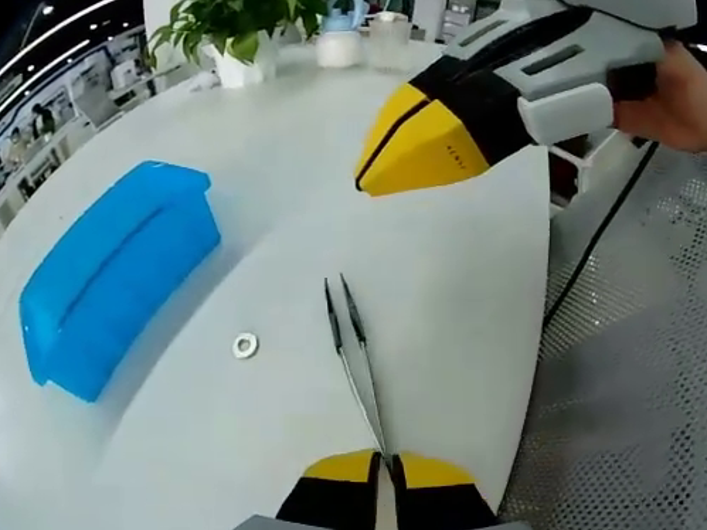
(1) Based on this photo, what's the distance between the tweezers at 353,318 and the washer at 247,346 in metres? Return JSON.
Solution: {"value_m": 0.063}
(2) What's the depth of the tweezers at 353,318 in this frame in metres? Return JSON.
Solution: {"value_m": 0.163}
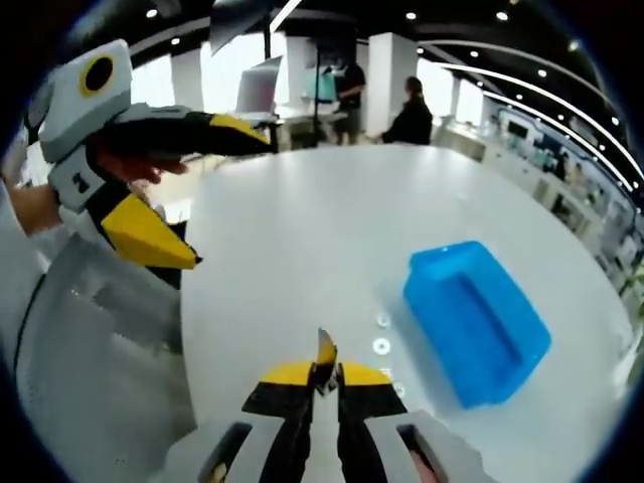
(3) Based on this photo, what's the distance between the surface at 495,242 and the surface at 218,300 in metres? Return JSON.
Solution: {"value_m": 0.468}
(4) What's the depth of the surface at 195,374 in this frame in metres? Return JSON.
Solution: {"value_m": 0.159}
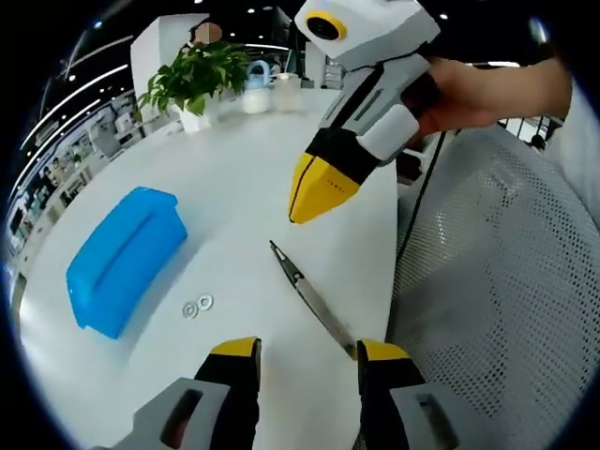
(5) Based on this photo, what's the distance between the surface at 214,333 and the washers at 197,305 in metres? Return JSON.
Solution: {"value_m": 0.033}
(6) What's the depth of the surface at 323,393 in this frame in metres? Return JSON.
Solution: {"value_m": 0.111}
